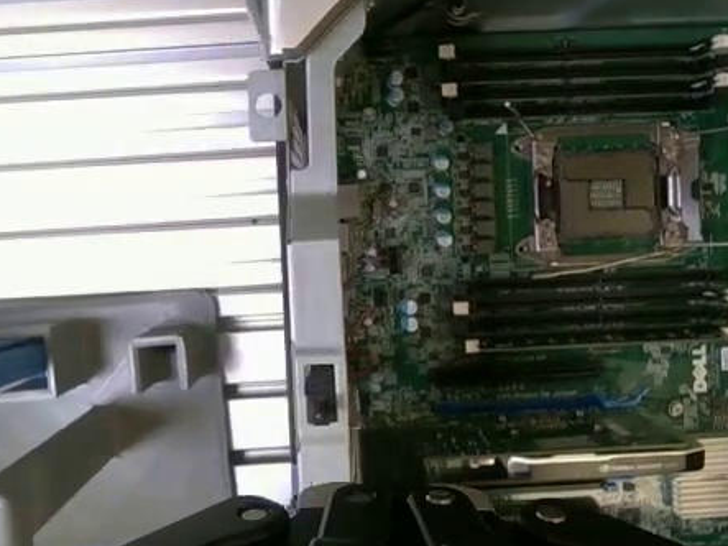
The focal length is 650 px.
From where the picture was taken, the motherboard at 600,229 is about thirty-six centimetres away.
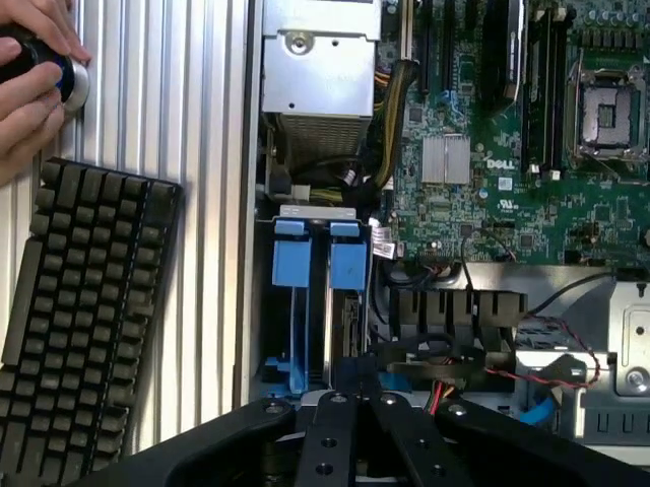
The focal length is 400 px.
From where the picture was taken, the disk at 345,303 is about twenty-four centimetres away.
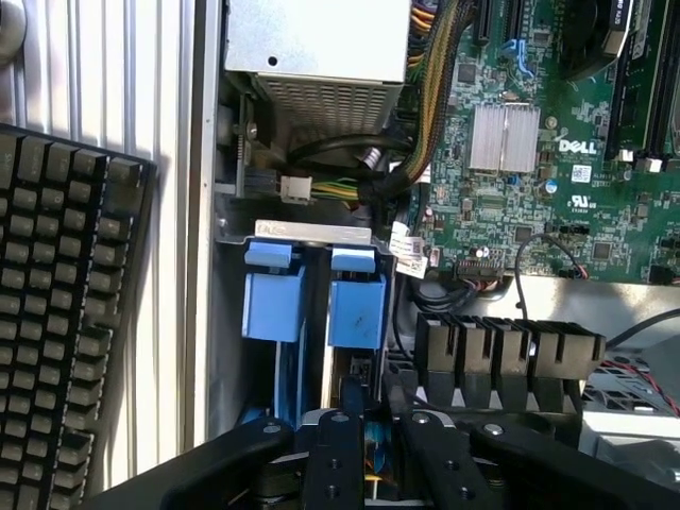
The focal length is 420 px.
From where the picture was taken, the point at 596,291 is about thirty-two centimetres away.
